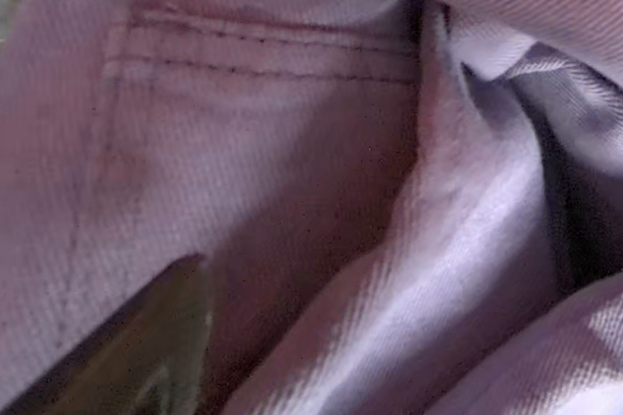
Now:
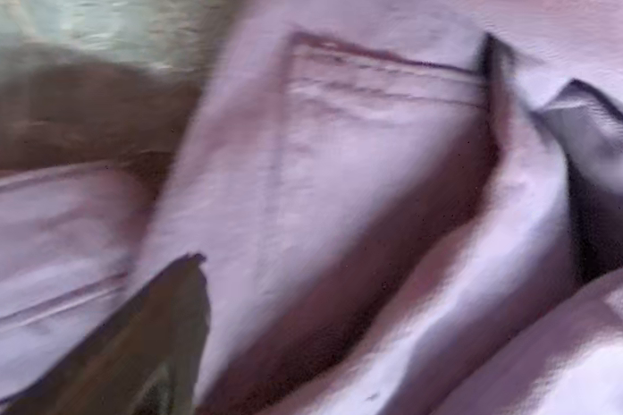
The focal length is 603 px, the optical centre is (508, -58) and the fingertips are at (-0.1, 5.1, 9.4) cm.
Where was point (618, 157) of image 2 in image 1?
[607, 133]
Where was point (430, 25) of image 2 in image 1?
out of view
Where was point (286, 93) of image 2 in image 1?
[101, 77]
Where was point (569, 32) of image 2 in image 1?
out of view
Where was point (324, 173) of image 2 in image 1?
[160, 190]
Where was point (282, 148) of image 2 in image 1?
[93, 158]
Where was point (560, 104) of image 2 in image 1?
[530, 67]
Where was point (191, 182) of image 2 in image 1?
out of view
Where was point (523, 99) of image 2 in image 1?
[467, 68]
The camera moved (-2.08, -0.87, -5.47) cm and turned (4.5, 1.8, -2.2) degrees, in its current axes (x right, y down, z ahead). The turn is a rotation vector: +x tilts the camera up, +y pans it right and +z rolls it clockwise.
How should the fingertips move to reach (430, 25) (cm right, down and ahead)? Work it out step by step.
In image 1: out of view, so can't triangulate
Estimated depth ≈ 18.2 cm
Right of the camera ≈ -2.3 cm
Down from the camera ≈ 2.3 cm
Offset = (right, down, depth) - fingertips = (-2.3, 2.3, 18.2) - (-0.1, 5.1, 9.4) = (-2.2, -2.8, 8.8) cm
Would closing now pinch that exact spot? no
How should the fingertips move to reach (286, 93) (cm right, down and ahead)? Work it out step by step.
In image 1: (101, 77)
Lens distortion: small
Without the rotation = (101, 77) rotated by (-4.5, -1.8, 2.2) degrees = (58, 114)
Disparity in x = 58 - 286 = -228 px
Pixels from centre = 58 - 508 = -450 px
Depth = (focal length · move right - pixels from centre · move ahead) / disparity = (603 · (-2.08) - (-450) · (-5.47)) / (-228) = (-1254.24 - 2461.5) / (-228) = -3715.74 / (-228) = 16.3 cm
Right of the camera ≈ -6.0 cm
Down from the camera ≈ 3.8 cm
Offset = (right, down, depth) - fingertips = (-6.0, 3.8, 16.3) - (-0.1, 5.1, 9.4) = (-5.9, -1.3, 6.9) cm
Would closing now pinch that exact spot? no
